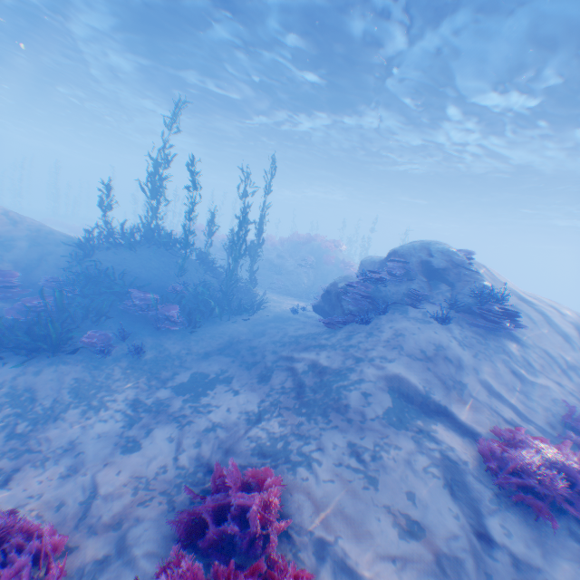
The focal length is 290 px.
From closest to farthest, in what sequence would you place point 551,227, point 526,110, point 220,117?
1. point 526,110
2. point 220,117
3. point 551,227

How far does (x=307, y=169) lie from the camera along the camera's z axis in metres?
36.6

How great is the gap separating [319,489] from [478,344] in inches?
236

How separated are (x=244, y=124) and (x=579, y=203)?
32.8m

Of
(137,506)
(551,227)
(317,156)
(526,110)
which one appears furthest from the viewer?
(551,227)

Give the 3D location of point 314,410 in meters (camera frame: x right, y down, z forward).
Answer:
(0.54, 2.70, 6.52)

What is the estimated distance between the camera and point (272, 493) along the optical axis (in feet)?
14.4

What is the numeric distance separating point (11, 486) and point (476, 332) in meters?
11.3

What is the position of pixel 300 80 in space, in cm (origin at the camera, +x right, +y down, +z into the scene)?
(60, -1207, 1669)

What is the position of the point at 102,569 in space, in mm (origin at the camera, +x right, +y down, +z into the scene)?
(-2472, 3692, 3830)

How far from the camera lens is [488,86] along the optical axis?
13.9 m

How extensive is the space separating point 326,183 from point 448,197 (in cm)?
1631

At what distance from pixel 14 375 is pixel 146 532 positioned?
20.7ft

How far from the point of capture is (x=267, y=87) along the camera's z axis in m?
18.3

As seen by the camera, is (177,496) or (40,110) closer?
(177,496)

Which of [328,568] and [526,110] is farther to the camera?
[526,110]

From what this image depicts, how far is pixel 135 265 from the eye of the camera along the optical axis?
12430mm

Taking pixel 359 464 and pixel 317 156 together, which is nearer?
pixel 359 464

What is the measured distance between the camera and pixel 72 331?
28.6 ft

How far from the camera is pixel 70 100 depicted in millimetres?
28906

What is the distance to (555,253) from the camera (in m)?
66.2

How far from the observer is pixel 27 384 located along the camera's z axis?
756 cm

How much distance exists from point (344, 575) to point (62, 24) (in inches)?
1017
